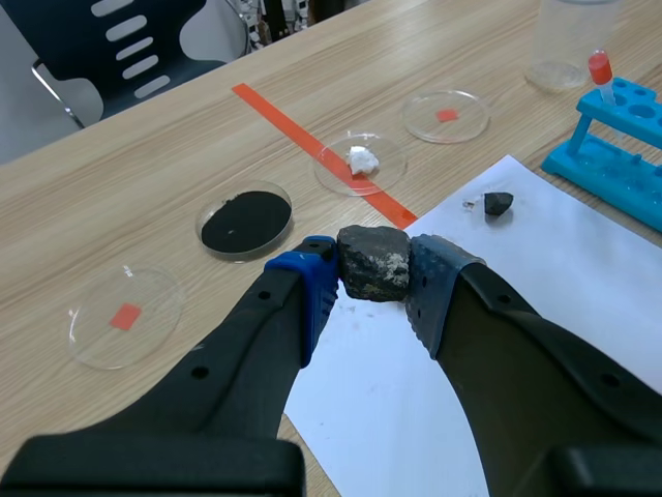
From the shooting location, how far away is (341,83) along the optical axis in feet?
1.636

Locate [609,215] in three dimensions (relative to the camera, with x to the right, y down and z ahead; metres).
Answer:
(0.229, -0.033, 0.335)

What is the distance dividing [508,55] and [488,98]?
0.101 meters

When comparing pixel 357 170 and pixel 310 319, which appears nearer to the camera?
pixel 310 319

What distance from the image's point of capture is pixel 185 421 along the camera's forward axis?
65mm

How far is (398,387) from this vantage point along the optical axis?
268mm

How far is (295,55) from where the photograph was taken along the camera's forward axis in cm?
55.3

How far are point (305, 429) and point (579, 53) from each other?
449 millimetres

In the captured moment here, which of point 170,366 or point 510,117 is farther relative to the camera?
point 510,117

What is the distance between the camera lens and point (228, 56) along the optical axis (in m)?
1.815

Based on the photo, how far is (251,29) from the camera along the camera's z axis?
5.672 ft

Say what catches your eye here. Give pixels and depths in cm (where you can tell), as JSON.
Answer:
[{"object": "white paper", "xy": [539, 300]}, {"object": "dark grey mineral", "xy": [374, 260], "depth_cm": 13.8}]

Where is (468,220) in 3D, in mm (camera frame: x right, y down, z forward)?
(114, -31, 348)

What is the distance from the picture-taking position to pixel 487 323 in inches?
3.86

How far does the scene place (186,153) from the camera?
446 mm

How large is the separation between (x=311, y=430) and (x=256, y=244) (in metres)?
0.161

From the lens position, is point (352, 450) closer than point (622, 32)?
Yes

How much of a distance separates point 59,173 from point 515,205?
0.476 meters
